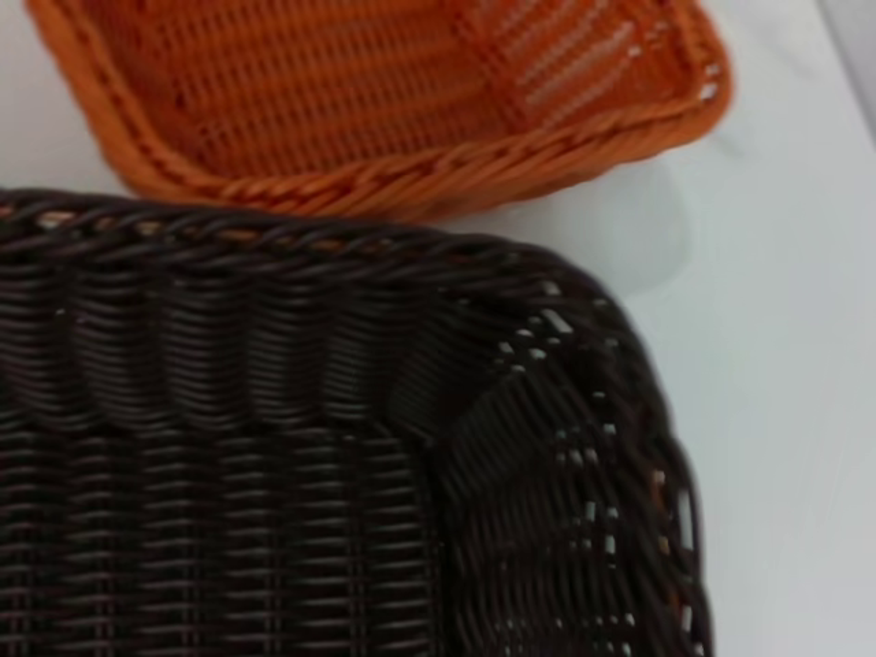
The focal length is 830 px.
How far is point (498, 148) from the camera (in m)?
0.247
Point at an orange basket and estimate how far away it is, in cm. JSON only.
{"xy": [412, 82], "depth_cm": 32.8}
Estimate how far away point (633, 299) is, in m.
0.336
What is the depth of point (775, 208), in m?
0.380
